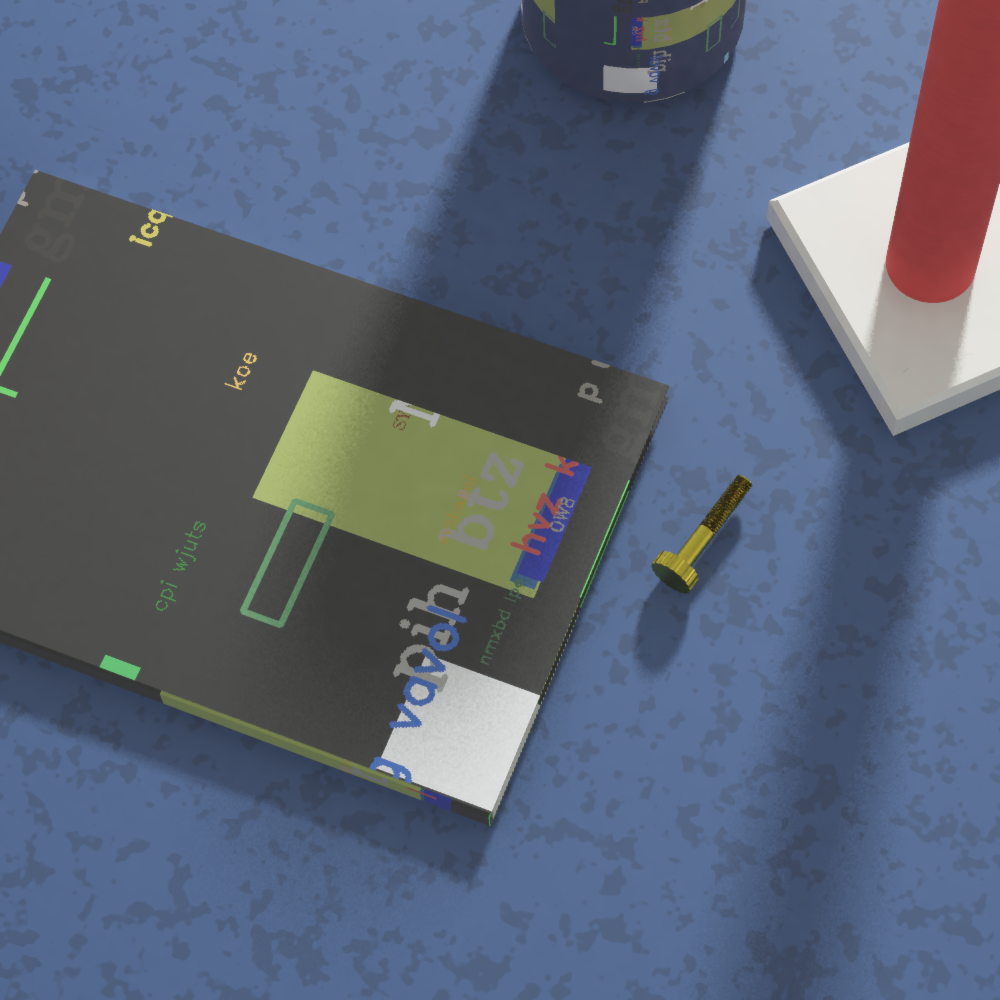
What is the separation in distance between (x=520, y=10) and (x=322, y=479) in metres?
0.19

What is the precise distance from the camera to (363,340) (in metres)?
0.86

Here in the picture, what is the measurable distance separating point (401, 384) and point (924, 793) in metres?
0.20

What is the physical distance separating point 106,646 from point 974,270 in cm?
29.0

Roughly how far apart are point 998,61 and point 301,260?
245mm

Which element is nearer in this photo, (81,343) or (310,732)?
(310,732)

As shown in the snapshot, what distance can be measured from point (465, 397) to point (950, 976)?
0.23 meters

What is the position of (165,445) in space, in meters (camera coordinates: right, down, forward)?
(-0.103, -0.017, 0.847)

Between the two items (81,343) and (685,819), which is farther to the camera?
(81,343)

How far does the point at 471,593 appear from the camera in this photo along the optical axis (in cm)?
82.4

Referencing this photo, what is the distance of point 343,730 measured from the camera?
31.75 inches

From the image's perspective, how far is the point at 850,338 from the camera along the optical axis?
2.793 ft

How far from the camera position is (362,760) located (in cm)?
80.2

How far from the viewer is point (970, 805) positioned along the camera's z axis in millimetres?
801

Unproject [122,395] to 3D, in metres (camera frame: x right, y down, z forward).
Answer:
(-0.118, -0.033, 0.854)

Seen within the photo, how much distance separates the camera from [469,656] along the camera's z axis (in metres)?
0.81

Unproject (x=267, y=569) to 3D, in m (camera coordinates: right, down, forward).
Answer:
(-0.070, 0.021, 0.829)

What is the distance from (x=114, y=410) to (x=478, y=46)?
7.04 inches

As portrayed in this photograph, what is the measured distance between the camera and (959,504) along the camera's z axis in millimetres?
841

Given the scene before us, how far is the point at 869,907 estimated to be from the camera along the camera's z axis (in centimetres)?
78.9
